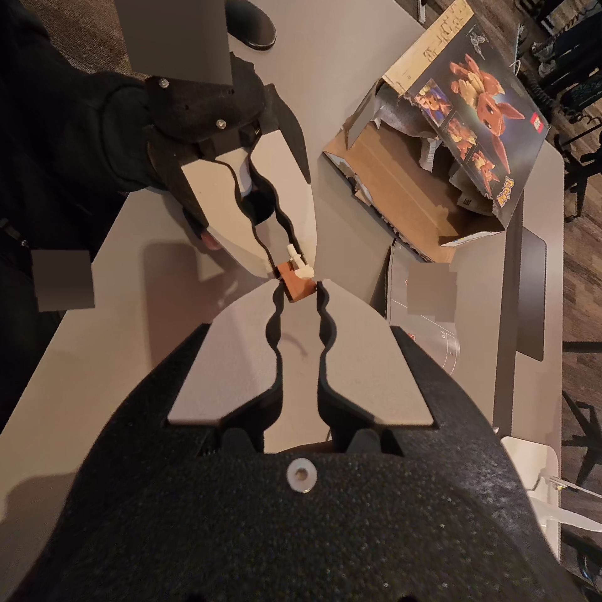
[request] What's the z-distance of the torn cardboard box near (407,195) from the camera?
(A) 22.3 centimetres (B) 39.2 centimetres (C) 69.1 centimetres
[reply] B
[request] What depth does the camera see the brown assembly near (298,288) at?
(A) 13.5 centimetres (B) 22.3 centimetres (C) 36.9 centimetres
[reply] A
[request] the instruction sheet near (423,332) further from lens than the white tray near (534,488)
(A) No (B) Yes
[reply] A
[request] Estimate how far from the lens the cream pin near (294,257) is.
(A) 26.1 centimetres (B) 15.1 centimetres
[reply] B
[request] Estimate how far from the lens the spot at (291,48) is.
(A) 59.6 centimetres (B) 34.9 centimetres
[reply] B
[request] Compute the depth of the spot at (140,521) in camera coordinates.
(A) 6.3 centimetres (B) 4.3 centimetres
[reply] B
